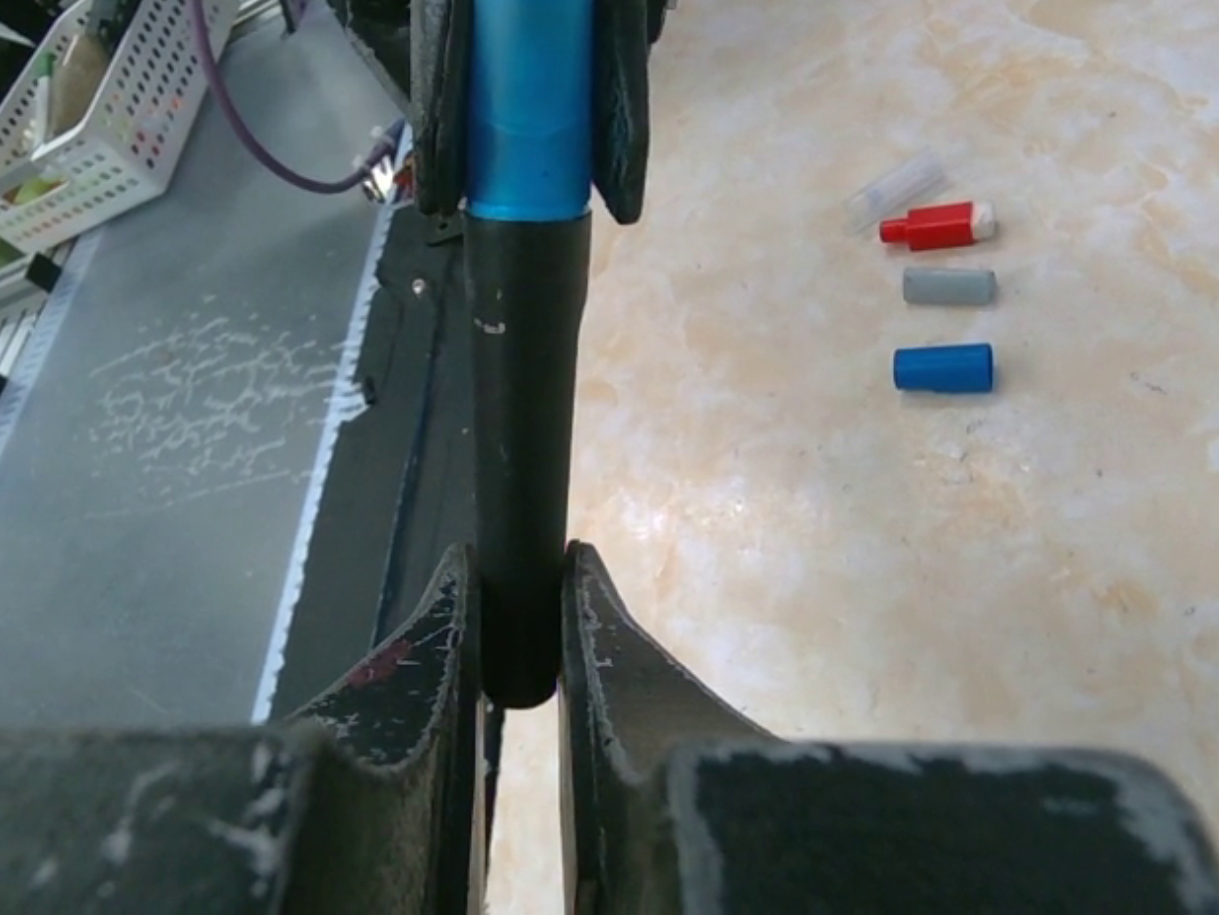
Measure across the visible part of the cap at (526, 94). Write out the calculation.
True span ≈ 1.4 cm
Edges: (470, 94), (590, 95)
Apparent span = √((590 - 470)² + (95 - 94)²) = 120 px
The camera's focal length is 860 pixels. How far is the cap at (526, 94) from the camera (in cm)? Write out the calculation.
Distance from the camera = focal length · true span / apparent span = 860 · 1.4 / 120 = 10.0 cm
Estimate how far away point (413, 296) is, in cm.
47.5
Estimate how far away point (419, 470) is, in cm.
41.1
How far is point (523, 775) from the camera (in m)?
0.311
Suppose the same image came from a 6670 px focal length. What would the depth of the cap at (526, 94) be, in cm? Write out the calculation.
Distance from the camera = focal length · true span / apparent span = 6670 · 1.4 / 120 = 77.8 cm
